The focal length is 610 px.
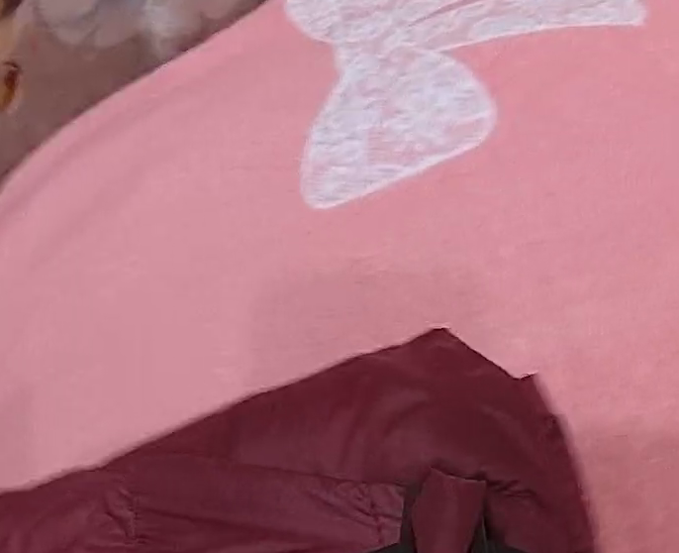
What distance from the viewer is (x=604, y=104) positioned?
0.249 metres

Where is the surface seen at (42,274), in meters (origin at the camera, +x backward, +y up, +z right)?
(-0.422, 0.008, -0.225)

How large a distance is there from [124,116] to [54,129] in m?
0.107

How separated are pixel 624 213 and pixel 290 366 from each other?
148 millimetres

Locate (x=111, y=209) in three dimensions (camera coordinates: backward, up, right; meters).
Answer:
(-0.408, 0.049, -0.161)

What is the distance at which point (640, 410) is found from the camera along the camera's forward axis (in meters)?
0.166

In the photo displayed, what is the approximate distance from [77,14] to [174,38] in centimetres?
9.3

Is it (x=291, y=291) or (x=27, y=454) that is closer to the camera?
(x=291, y=291)

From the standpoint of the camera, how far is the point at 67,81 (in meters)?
0.497

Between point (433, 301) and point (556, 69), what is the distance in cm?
13.7

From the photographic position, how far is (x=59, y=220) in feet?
1.449

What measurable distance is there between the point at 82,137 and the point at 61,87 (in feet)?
0.188

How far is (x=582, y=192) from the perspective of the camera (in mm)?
228

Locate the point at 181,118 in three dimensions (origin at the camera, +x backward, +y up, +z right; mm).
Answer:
(-430, 116, -117)

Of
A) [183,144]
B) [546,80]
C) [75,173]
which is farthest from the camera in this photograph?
[75,173]

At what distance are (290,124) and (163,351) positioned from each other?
0.152 metres

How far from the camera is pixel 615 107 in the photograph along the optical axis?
0.244 m

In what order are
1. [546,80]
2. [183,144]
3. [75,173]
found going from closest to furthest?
[546,80], [183,144], [75,173]

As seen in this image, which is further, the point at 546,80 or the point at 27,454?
the point at 27,454

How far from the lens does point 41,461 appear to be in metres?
0.325

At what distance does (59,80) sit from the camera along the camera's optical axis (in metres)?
0.492

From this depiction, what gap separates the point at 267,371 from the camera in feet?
0.861

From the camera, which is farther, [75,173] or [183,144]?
[75,173]
